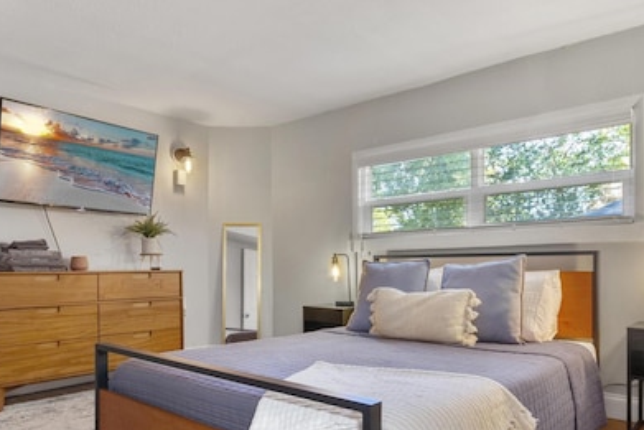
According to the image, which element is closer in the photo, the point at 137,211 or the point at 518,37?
the point at 518,37

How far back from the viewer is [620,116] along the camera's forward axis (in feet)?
10.8

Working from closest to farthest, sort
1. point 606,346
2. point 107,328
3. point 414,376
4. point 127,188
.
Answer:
1. point 414,376
2. point 606,346
3. point 107,328
4. point 127,188

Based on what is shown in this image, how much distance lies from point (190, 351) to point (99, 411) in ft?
1.75

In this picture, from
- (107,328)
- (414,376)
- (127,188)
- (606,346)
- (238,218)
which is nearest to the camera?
(414,376)

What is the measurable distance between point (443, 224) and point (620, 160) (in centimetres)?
131

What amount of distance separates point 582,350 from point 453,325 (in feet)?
2.58

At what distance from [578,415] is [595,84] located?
2179 mm

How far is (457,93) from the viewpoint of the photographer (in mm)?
4080

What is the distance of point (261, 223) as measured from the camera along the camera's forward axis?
5362mm

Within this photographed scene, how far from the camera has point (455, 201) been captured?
403 centimetres

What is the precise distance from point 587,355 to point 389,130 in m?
2.48

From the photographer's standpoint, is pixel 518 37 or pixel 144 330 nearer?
pixel 518 37

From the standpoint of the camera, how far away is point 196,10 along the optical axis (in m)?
3.05

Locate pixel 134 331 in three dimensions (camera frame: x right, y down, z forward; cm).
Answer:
(-156, 98, 399)

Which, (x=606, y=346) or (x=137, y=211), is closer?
(x=606, y=346)

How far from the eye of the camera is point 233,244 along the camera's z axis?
17.6 feet

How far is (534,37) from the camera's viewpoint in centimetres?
341

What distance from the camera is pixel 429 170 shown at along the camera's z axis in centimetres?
421

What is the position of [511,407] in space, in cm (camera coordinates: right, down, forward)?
(73, 75, 185)

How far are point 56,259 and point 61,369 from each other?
0.86 meters

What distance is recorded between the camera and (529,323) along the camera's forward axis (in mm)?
2924

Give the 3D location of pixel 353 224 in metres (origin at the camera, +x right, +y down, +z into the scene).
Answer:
(0.29, 0.10, 4.63)
